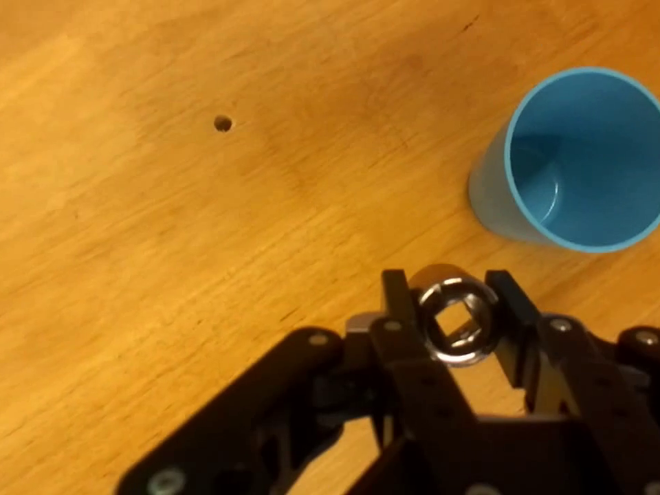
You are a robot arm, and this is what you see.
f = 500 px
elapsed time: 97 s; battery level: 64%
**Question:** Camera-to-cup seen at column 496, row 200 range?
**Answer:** 22.7 centimetres.

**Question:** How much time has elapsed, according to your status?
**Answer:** 97 seconds

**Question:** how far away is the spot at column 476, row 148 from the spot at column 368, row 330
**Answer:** 18.8 centimetres.

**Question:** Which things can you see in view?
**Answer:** I see a blue cup, a shiny metal ring-shaped part, a wooden surface with a small hole, and my black gripper.

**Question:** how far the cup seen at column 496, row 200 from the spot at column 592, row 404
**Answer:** 15.0 centimetres.

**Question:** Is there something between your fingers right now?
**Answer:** Yes, there is.

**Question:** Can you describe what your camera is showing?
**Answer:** My black gripper is holding a shiny metal ring-shaped part above a wooden surface, with a blue cup nearby at the right.

